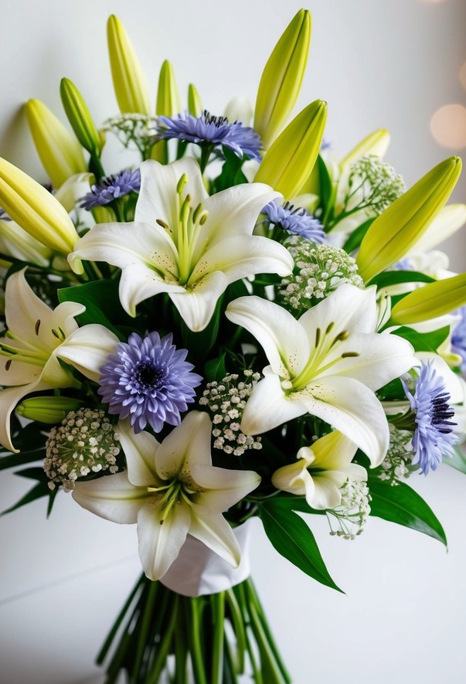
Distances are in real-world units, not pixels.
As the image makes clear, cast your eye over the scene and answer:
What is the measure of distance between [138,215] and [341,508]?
0.30 m

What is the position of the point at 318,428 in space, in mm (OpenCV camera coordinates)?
(74, 75, 661)

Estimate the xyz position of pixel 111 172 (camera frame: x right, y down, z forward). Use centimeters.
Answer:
(-15, -21, 89)

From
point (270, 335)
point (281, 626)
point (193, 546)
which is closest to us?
point (270, 335)

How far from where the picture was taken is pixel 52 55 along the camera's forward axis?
0.80 meters

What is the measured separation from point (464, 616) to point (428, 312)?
1.60 ft

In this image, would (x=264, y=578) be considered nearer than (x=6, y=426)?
No

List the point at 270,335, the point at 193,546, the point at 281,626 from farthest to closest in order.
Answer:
1. the point at 281,626
2. the point at 193,546
3. the point at 270,335

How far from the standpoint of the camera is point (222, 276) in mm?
582

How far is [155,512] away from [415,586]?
0.56m

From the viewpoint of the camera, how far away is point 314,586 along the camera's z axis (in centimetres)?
104

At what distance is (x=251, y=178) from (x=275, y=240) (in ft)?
0.32

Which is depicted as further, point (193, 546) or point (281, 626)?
point (281, 626)

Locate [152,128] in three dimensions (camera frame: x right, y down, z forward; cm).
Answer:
(-8, -22, 74)

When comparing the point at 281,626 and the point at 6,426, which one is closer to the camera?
the point at 6,426

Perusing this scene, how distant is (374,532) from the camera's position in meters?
1.14

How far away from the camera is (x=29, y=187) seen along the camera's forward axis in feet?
2.05

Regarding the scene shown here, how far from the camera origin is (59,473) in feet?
1.95

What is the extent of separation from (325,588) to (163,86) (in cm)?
68

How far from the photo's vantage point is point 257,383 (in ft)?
1.83

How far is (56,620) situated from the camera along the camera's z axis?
0.98 meters

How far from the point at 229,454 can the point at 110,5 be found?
1.73 ft

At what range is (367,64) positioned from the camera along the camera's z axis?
105 cm
